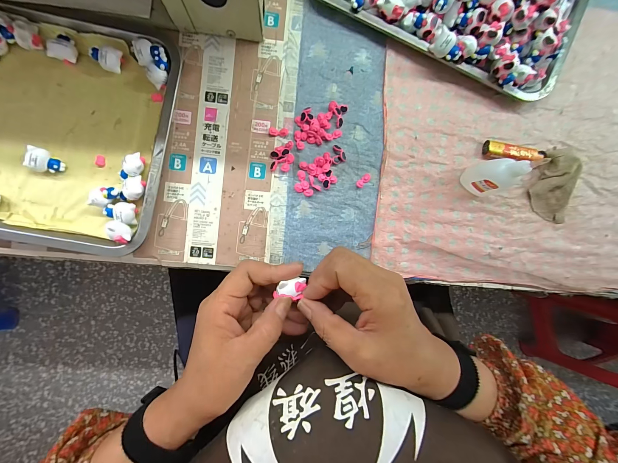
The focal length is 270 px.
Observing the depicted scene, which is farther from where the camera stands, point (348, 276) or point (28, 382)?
point (28, 382)

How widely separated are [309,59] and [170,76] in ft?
0.550

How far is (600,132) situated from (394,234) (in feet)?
1.034

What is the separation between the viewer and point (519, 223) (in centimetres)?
35.6

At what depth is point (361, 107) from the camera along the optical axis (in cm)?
34.4

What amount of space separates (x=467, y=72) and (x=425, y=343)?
338 mm

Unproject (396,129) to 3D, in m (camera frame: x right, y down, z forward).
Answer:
(0.113, -0.133, 0.346)

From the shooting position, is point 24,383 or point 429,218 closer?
point 429,218

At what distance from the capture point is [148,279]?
103.3 cm

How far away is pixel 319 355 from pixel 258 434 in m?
0.077

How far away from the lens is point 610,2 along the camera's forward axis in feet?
1.209

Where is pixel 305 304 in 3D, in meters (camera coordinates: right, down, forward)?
(-0.003, 0.063, 0.232)

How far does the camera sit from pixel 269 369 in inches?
11.35

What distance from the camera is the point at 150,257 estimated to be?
32.0 centimetres

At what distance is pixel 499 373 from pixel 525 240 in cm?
20.1

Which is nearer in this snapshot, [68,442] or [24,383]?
[68,442]

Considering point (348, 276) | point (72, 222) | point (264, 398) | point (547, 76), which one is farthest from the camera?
point (547, 76)

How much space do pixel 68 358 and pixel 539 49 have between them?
1526 mm

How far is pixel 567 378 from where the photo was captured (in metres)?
1.049

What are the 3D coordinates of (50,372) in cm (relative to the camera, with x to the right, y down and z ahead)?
(-96.6, 52.8, 99.9)

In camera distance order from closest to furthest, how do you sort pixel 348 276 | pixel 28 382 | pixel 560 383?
pixel 348 276
pixel 560 383
pixel 28 382

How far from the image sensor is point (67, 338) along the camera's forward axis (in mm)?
1002

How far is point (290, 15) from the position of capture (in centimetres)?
33.8
